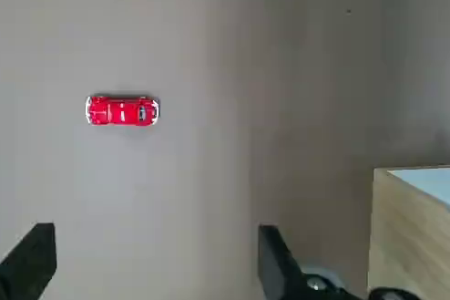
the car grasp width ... 4.8cm
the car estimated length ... 11.8cm
